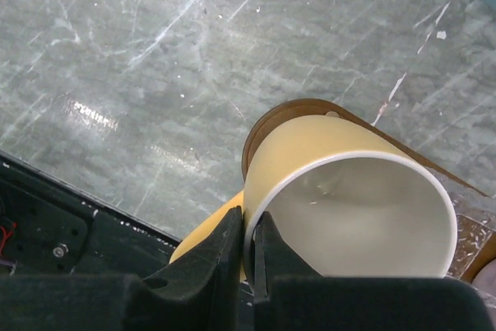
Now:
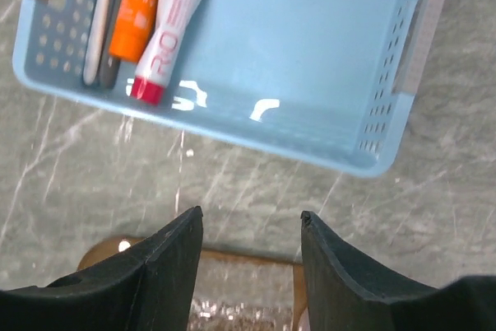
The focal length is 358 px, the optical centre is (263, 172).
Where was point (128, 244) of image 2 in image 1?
[338, 117]
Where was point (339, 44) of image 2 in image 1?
out of view
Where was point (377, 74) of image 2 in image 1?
out of view
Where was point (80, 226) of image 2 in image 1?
[263, 70]
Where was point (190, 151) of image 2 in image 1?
[442, 33]
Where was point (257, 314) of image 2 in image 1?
hidden
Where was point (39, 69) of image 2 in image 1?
out of view
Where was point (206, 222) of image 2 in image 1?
[416, 126]
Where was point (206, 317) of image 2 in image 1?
hidden
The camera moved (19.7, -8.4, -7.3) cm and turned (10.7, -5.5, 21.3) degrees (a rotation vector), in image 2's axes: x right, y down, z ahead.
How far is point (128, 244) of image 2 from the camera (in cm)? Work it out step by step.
Same point in image 1: (338, 117)
Lens distortion: small
With the camera's turn undone = (338, 117) rotated by (-10.7, 5.5, -21.3) degrees = (359, 152)
Shift in x = 359 - 128 = 231 px
Pixels from centre = 359 - 263 = 96 px
Depth = (focal length * move right - pixels from centre * move ahead) / shift = (358 * 19.7 - 96 * (-7.3)) / 231 = (7052.6 - (-700.8)) / 231 = 7753.4 / 231 = 33.6 cm
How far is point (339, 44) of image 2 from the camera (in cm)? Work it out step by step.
Same point in image 1: out of view, so can't triangulate
Depth by eye ~ 33.0 cm
